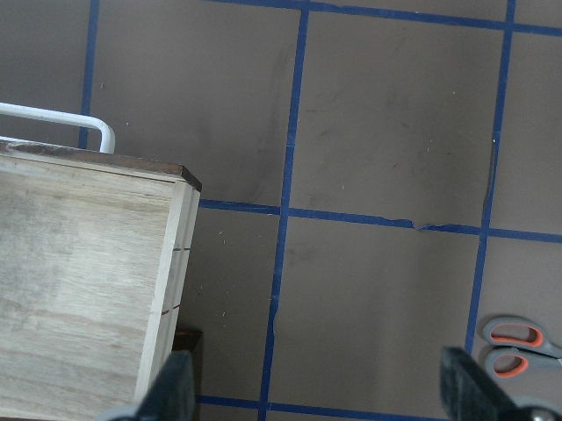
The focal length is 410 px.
Question: Which is farther from the spot the photo was taken from, pixel (x=71, y=156) or pixel (x=450, y=349)? Reply in plain English.
Answer: Of pixel (x=71, y=156) and pixel (x=450, y=349), the one sitting further away is pixel (x=71, y=156).

Question: i need the depth for pixel (x=286, y=126)
Reply in plain English.
Answer: The distance between the lens and pixel (x=286, y=126) is 47.2 centimetres.

Question: Tell me if pixel (x=493, y=338) is nearer to the camera than 40 centimetres. (Y/N)
Answer: N.

Question: What's the camera's distance to pixel (x=89, y=239)? Reply in plain English.
Answer: The depth of pixel (x=89, y=239) is 37.2 centimetres.

Question: Quick one: depth of pixel (x=454, y=94)? Reply in plain English.
Answer: Pixel (x=454, y=94) has a depth from the camera of 47.0 centimetres.

Question: Let me know the depth of pixel (x=166, y=105). Reply in plain English.
Answer: Looking through the camera, pixel (x=166, y=105) is about 47.1 centimetres away.

